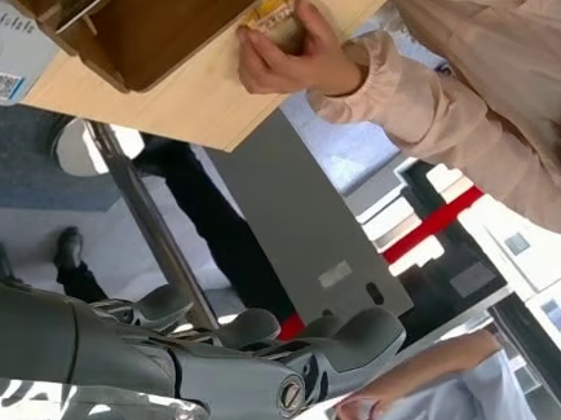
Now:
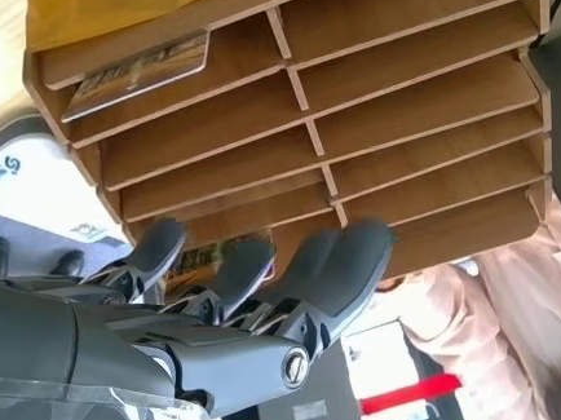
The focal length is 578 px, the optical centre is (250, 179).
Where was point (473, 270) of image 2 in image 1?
[442, 62]
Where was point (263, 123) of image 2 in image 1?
out of view
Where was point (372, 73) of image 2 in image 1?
out of view
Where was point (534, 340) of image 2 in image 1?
[526, 107]
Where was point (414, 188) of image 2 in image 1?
out of view
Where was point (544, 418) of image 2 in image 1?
[559, 175]
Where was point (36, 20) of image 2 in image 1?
out of view
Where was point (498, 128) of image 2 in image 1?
out of view
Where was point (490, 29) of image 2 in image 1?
out of view
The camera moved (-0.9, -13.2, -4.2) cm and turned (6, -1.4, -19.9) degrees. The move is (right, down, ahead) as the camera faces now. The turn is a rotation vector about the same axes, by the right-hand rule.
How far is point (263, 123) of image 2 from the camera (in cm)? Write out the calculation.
Same point in image 1: out of view, so can't triangulate
Depth by eye ~ 30.1 cm
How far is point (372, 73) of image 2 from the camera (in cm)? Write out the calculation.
Same point in image 1: out of view, so can't triangulate
Depth by eye ~ 29.5 cm
